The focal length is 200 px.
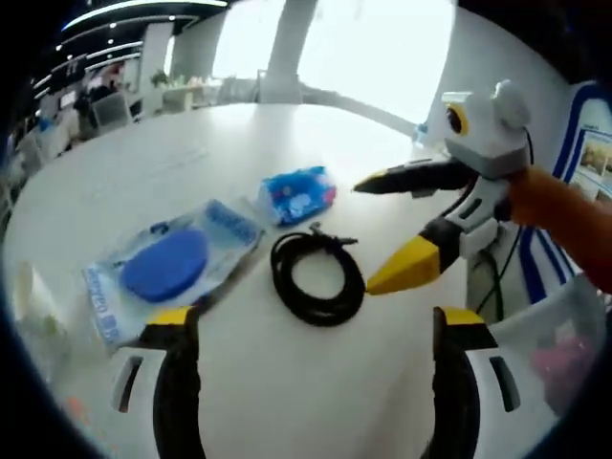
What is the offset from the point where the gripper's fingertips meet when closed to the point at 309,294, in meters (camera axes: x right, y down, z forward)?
(-0.002, 0.021, 0.075)

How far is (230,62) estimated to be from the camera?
2.65m

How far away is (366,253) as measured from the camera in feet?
0.87

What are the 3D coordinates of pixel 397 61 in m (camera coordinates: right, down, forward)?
(0.886, -1.736, 1.502)

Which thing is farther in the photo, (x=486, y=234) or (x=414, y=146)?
(x=414, y=146)

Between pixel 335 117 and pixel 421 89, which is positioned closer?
pixel 335 117

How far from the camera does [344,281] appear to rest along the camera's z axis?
0.726 feet

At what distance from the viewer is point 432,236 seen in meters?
0.11

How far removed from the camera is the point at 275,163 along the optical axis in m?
0.42

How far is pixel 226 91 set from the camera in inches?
79.12

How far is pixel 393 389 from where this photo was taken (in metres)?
0.13

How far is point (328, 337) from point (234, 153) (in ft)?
1.37

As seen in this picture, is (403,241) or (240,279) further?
(403,241)

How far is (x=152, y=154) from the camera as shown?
1.152ft

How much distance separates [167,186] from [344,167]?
39.6 cm

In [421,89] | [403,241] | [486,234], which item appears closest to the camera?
[486,234]

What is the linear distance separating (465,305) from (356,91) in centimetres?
238.0

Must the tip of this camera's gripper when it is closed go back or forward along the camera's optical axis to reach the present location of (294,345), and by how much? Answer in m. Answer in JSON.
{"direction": "forward", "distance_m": 0.029}

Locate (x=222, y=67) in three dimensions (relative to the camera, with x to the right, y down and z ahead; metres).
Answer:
(-1.810, -3.097, 2.791)

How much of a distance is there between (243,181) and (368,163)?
0.38 metres

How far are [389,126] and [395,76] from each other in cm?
59.3

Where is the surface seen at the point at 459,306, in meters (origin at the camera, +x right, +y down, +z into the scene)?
(0.209, 0.118, 0.220)

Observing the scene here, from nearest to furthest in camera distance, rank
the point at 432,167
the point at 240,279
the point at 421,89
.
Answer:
1. the point at 432,167
2. the point at 240,279
3. the point at 421,89

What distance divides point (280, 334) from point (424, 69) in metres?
2.40

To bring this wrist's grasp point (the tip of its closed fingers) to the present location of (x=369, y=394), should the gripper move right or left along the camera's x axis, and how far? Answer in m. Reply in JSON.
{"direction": "right", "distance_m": 0.051}

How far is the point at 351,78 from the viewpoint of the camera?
1880 millimetres

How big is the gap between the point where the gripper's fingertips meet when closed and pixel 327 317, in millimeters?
67
